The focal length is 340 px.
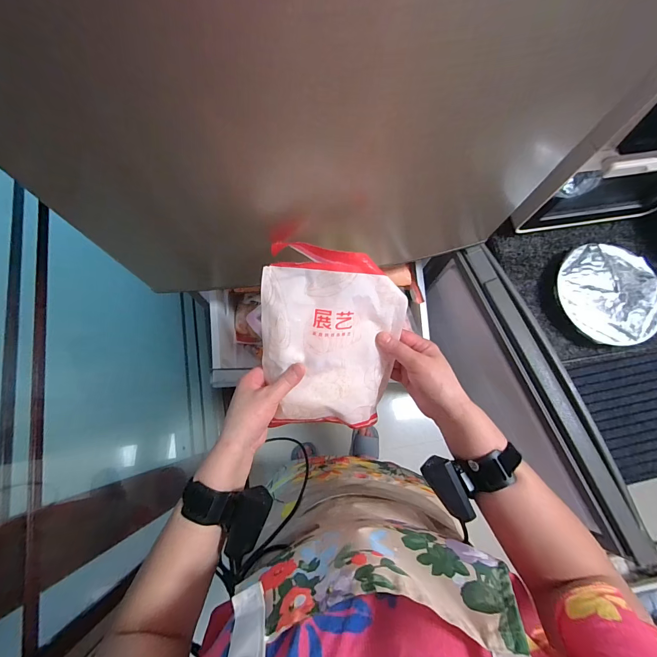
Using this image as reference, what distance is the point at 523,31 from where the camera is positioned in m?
0.49

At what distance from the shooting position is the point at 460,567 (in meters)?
0.29

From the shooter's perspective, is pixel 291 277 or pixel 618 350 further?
pixel 618 350

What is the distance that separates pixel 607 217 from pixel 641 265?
12.1 cm

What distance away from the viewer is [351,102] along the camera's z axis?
0.61 meters

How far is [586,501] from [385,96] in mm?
713

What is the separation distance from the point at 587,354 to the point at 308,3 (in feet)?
2.55

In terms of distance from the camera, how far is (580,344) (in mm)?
654

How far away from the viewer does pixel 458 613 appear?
0.25 metres

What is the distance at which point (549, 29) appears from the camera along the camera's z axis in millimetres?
472

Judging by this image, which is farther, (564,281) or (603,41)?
(564,281)

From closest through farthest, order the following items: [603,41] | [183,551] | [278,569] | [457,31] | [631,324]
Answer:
[278,569], [183,551], [603,41], [457,31], [631,324]

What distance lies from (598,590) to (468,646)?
0.12m

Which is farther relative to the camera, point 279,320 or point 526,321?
point 526,321

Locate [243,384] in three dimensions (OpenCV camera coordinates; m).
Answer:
(-0.103, 0.068, 0.400)

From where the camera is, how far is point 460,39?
0.52m

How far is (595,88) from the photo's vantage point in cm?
46.7

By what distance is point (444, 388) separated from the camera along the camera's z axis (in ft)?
1.27

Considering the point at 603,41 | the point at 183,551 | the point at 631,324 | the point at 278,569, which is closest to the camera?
the point at 278,569

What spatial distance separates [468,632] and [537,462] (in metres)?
0.38

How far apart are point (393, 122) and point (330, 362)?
0.47m

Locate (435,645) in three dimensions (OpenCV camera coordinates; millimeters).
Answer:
(73, 220, 231)

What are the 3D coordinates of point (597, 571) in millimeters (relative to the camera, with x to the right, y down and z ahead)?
(251, 228, 317)
